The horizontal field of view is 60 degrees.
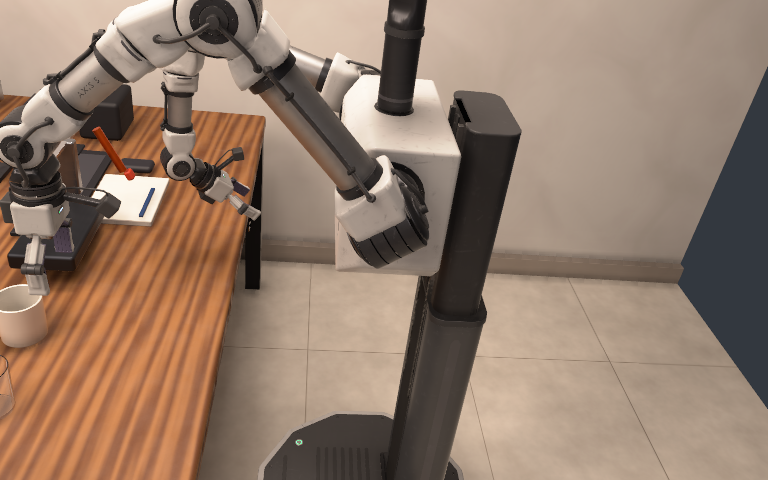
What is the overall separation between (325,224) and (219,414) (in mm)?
1004

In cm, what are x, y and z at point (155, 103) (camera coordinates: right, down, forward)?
(-87.9, -52.5, 256.1)

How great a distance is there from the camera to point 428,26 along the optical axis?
97.31 inches

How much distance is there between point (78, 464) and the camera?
112.8cm

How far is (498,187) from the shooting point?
1143mm

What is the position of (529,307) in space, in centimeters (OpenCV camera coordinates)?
(63.3, 29.4, 289.6)

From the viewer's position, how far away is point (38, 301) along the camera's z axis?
1313 mm

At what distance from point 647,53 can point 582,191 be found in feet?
2.059

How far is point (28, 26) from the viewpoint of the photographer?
2.372 m

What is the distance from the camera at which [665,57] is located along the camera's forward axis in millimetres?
2603

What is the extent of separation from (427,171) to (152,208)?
1019 mm

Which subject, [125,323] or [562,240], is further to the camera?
[562,240]

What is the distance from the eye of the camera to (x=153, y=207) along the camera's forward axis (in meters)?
1.791

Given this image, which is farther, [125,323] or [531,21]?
[531,21]

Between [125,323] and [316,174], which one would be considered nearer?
[125,323]

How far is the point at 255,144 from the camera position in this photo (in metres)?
2.221

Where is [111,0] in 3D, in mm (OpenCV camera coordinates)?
(-959, -843, 2344)

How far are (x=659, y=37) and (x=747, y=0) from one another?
33.6 centimetres

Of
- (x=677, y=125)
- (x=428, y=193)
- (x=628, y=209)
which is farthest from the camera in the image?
(x=628, y=209)

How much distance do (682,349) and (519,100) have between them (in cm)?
124.1

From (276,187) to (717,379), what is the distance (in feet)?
6.382

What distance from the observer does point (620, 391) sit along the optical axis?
8.275ft

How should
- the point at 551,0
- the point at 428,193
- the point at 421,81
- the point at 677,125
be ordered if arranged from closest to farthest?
1. the point at 428,193
2. the point at 421,81
3. the point at 551,0
4. the point at 677,125
